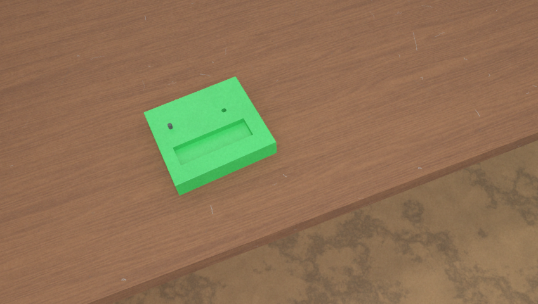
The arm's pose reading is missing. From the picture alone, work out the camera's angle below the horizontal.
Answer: 57 deg
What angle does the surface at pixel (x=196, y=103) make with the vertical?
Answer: 90 deg
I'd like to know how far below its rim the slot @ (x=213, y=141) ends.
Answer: 0.8 cm
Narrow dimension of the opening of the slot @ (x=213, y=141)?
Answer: 2.9 cm
